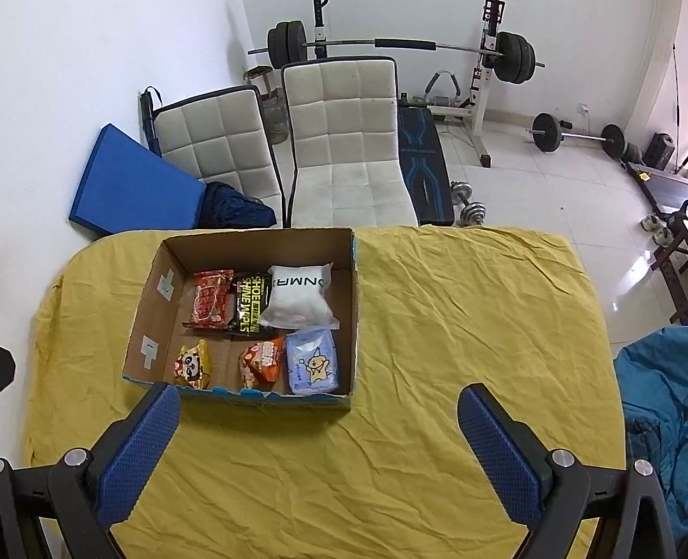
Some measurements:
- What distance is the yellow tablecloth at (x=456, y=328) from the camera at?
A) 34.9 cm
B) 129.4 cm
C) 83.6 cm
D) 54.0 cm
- D) 54.0 cm
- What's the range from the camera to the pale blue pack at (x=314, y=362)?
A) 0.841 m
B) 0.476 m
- B) 0.476 m
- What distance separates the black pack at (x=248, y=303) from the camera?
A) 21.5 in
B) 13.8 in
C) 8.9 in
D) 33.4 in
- A) 21.5 in
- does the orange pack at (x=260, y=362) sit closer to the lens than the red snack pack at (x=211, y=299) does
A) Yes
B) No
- A) Yes
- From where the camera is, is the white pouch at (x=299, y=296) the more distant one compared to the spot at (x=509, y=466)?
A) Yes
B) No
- A) Yes
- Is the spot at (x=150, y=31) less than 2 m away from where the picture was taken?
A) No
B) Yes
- B) Yes
